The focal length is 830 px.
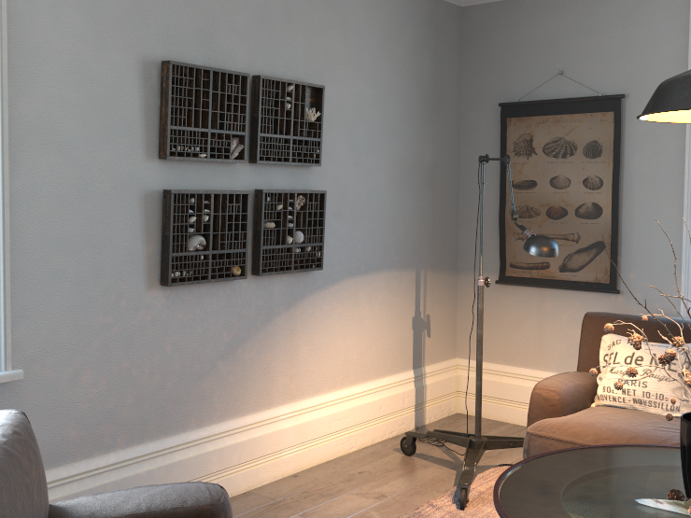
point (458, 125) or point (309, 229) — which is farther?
point (458, 125)

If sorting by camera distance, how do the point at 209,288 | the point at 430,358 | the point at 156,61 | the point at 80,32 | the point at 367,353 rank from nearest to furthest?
the point at 80,32, the point at 156,61, the point at 209,288, the point at 367,353, the point at 430,358

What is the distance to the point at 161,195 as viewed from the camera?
3.54 meters

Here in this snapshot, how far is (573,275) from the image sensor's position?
4.93m

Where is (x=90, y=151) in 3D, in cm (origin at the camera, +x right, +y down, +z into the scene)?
(-101, -43, 326)

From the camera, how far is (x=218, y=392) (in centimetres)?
387

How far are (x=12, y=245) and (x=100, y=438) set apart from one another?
2.90ft

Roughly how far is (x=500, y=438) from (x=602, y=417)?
688 millimetres

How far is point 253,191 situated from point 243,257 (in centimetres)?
33

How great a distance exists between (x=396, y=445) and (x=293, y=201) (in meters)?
1.60

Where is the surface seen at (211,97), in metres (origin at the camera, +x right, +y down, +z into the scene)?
(-0.59, -0.71, 3.64)

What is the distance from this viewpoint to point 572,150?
4.88 metres

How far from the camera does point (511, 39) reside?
5140mm

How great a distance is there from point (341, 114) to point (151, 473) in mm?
2089

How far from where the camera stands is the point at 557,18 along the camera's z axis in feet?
16.2

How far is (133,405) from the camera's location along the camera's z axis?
3.49 m

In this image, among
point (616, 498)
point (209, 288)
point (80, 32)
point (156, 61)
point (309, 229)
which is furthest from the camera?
point (309, 229)

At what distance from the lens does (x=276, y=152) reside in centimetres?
400

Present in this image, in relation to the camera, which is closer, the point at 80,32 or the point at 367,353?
the point at 80,32

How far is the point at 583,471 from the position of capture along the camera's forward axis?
285 cm

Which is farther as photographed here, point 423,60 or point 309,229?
point 423,60

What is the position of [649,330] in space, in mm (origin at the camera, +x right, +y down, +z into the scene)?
(1496, 353, 4105)

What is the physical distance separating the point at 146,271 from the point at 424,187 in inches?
84.7
